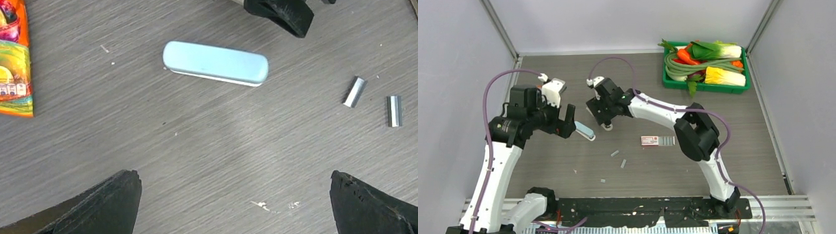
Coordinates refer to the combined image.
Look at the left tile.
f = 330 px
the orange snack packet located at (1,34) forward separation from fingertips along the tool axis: 20 cm.
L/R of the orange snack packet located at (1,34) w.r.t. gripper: Left.
